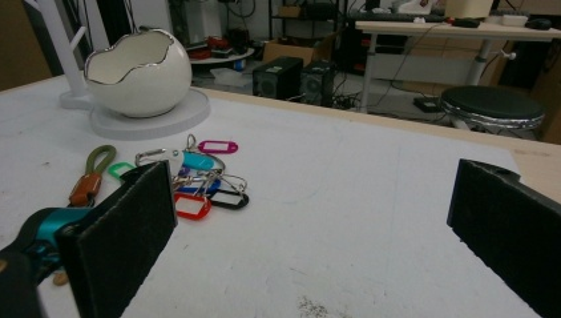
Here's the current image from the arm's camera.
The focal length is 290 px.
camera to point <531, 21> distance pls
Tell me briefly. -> Point <531, 21> appears at a camera distance of 46.8 inches.
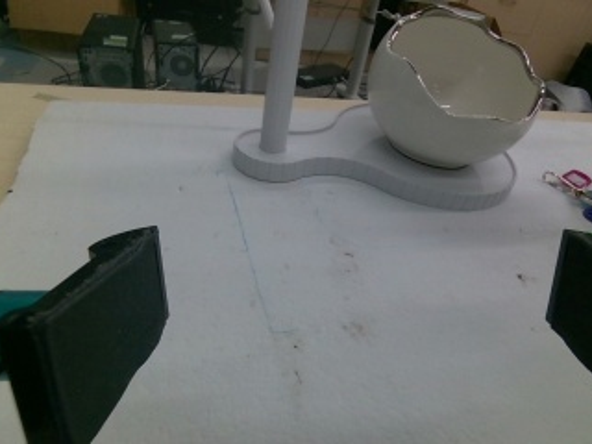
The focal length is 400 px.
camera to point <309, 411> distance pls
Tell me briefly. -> Point <309, 411> appears at a camera distance of 6.6 inches.
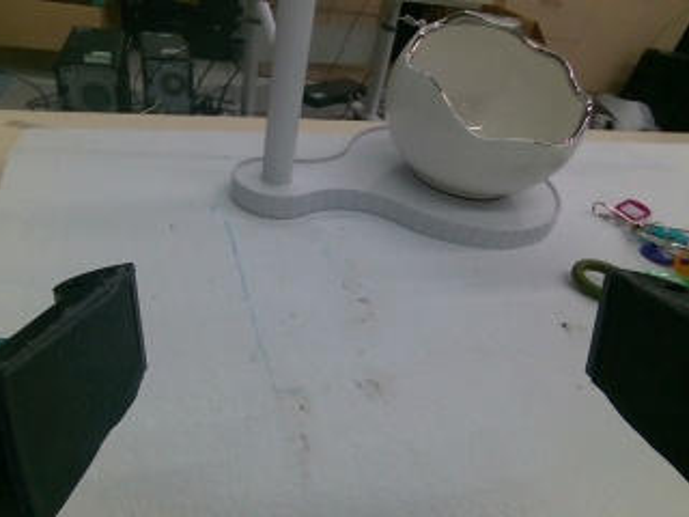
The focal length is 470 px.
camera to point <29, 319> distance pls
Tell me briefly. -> Point <29, 319> appears at a camera distance of 7.9 inches.
